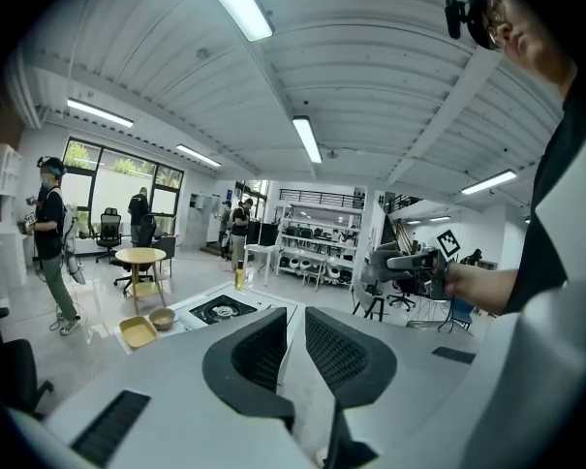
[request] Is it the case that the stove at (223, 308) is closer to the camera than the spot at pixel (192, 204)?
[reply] Yes.
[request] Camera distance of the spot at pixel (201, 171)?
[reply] Around 451 centimetres.
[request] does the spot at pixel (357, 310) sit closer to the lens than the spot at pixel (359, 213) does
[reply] Yes.
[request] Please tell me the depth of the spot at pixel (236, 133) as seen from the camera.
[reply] Roughly 257 centimetres.
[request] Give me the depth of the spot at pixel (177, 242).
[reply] I'd say 402 centimetres.
